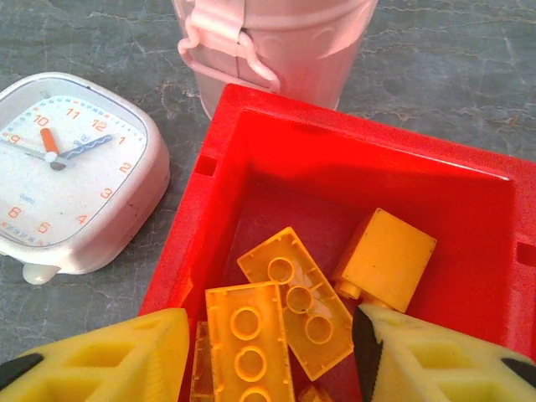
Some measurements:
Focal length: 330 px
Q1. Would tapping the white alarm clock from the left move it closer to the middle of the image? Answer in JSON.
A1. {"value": "yes"}

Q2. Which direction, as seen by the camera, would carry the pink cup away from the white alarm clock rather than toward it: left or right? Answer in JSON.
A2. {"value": "right"}

